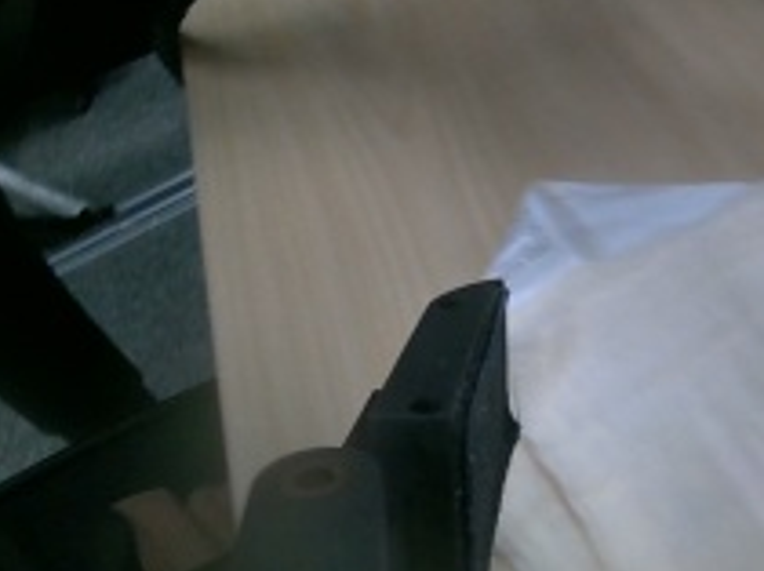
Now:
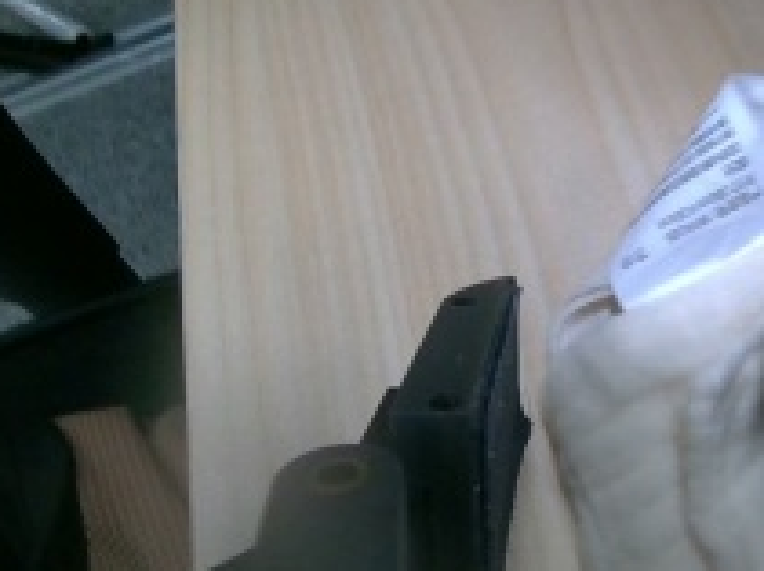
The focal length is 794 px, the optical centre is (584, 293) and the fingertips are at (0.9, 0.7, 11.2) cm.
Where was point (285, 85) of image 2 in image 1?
[273, 215]
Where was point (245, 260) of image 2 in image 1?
[258, 336]
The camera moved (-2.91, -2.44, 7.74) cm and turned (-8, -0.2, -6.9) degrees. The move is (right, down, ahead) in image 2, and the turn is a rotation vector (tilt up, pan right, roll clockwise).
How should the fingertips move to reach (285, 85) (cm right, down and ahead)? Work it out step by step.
In image 1: (273, 215)
Lens distortion: small, but the parallax is too slight for a reliable depth
Depth by eye ≈ 16.3 cm
Right of the camera = (x - centre x) · depth / focal length = (285 - 584) · 16.3 / 794 = -6.1 cm
Down from the camera = (y - centre y) · depth / focal length = (85 - 293) · 16.3 / 794 = -4.3 cm
Offset = (right, down, depth) - fingertips = (-6.1, -4.3, 16.3) - (0.9, 0.7, 11.2) = (-7.0, -5.0, 5.1) cm
Would closing now pinch that exact spot? no
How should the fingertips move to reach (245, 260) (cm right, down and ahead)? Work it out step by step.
In image 1: (258, 336)
Lens distortion: small
Without the rotation = (258, 336) rotated by (8, 0.2, 6.9) degrees = (263, 186)
Shift in y = 186 - 260 = -74 px
Pixels from centre = 186 - 293 = -107 px
Depth = (focal length · move down - pixels from centre · move ahead) / shift = (794 · (-2.44) - (-107) · 7.74) / (-74) = (-1937.36 - (-828.18)) / (-74) = -1109.18 / (-74) = 15.0 cm
Right of the camera = (x - centre x) · depth / focal length = (245 - 584) · 15.0 / 794 = -6.4 cm
Down from the camera = (y - centre y) · depth / focal length = (260 - 293) · 15.0 / 794 = -0.6 cm
Offset = (right, down, depth) - fingertips = (-6.4, -0.6, 15.0) - (0.9, 0.7, 11.2) = (-7.3, -1.3, 3.8) cm
Would closing now pinch that exact spot? no
